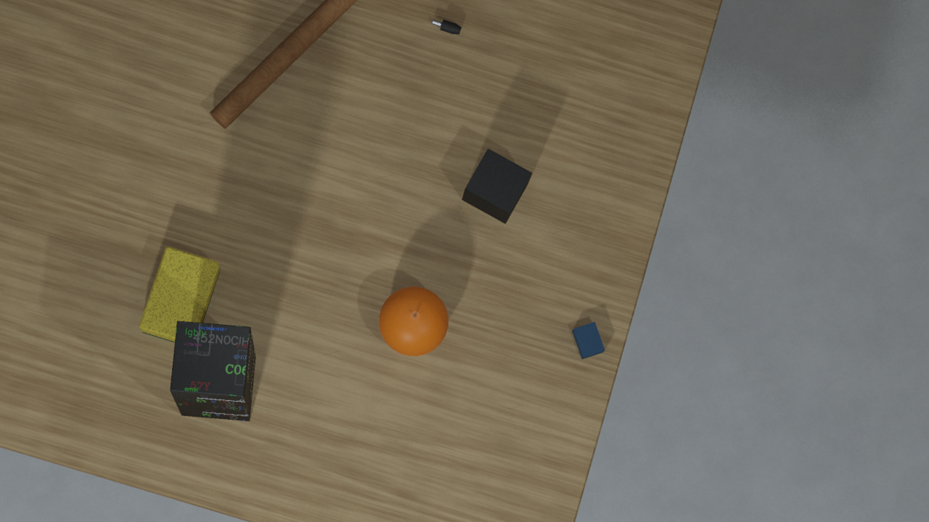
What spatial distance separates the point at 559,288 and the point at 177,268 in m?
0.408

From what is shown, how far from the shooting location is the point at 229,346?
225.3cm

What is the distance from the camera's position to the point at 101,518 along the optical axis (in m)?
3.113

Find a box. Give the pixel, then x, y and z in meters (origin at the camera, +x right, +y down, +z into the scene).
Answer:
(213,370), at (-0.243, 0.106, 2.248)

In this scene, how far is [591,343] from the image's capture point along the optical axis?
246.5 centimetres

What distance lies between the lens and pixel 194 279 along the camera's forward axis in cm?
243.3

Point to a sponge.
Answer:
[178,293]

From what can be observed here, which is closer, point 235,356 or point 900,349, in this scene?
point 235,356

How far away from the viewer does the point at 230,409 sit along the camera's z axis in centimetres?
235.0

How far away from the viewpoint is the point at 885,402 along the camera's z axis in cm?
321.0

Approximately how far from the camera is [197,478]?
2427mm

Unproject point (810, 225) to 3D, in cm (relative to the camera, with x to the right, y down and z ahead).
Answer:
(48.4, -4.9, 325.0)

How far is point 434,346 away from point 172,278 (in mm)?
284

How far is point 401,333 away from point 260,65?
0.334 meters

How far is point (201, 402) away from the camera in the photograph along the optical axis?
2310 mm

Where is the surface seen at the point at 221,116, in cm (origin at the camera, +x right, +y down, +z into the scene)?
(-25.9, -15.4, 247.5)

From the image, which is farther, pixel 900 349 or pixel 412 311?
pixel 900 349

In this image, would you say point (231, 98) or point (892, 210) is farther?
point (892, 210)

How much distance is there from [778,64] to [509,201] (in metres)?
0.959
